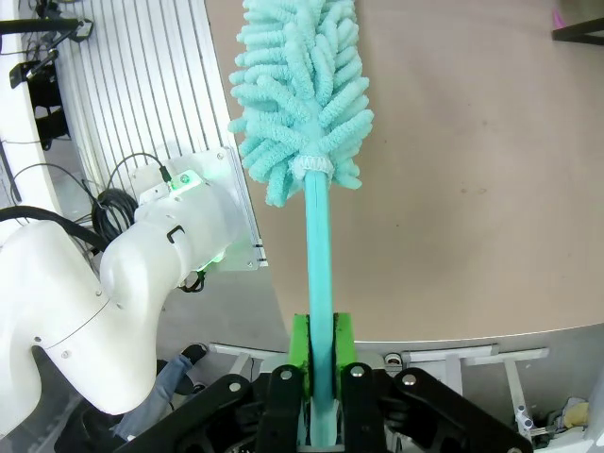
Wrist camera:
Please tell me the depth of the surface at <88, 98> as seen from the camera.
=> About 59.9 cm.
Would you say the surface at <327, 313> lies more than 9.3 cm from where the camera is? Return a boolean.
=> True
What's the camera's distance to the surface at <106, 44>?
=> About 53.5 cm.
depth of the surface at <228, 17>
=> About 34.5 cm.
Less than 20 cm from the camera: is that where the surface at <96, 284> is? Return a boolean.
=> False
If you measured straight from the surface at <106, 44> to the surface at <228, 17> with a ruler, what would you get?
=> About 38.1 cm.
